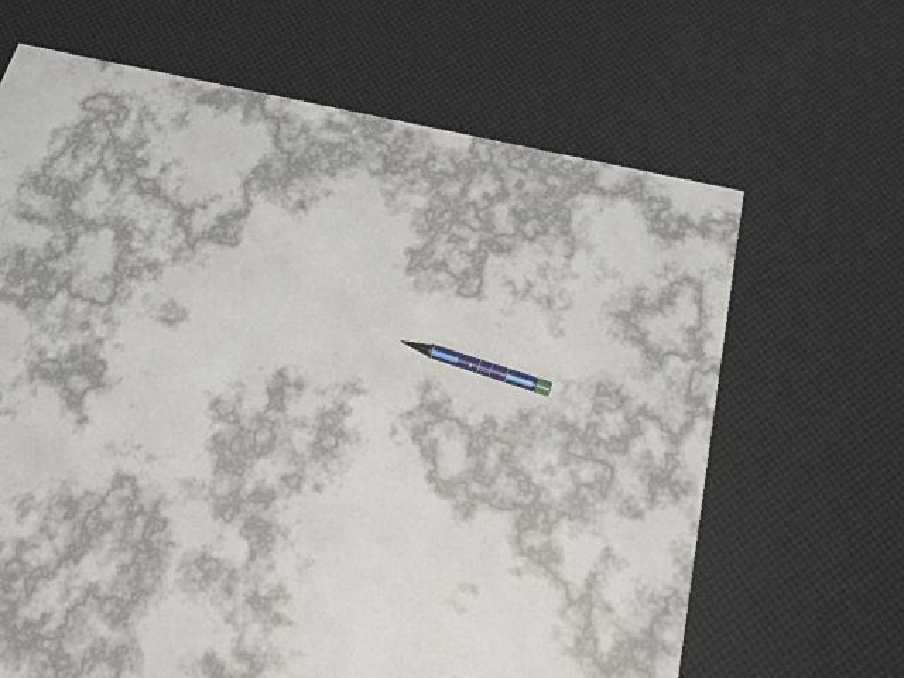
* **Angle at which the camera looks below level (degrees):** 75
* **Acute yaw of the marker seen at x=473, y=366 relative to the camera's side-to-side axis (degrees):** 18
